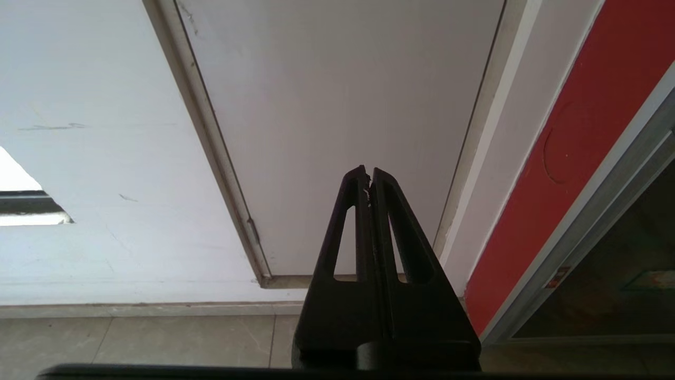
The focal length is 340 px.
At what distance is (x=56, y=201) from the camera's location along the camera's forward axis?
789 mm

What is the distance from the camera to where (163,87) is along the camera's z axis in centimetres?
57.5

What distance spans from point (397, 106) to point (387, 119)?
0.109ft

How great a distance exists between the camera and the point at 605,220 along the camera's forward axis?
54.8cm

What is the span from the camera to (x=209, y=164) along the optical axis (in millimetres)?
701

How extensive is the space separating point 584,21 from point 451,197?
1.398 feet

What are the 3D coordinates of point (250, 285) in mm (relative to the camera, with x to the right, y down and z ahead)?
(-281, 297, 1076)

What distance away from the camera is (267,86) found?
60.6 cm

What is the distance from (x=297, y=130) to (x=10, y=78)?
481 mm

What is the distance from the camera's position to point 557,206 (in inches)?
23.27

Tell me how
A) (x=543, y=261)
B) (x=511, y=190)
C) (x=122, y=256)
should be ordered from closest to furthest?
(x=543, y=261), (x=511, y=190), (x=122, y=256)

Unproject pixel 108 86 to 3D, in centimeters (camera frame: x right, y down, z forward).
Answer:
(-39.0, -17.5, 57.3)

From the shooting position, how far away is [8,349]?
1.164m

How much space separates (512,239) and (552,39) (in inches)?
16.28

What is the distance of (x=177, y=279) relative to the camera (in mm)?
1053

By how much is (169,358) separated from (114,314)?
28.7 centimetres

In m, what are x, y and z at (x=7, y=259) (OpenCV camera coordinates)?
(-0.958, 0.201, 0.976)

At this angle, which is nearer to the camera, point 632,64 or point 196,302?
point 632,64

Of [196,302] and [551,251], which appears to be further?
[196,302]

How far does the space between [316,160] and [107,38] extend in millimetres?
408

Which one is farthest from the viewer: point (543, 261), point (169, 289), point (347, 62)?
point (169, 289)

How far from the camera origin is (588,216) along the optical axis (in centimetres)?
54.4

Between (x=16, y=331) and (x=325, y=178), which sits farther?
(x=16, y=331)
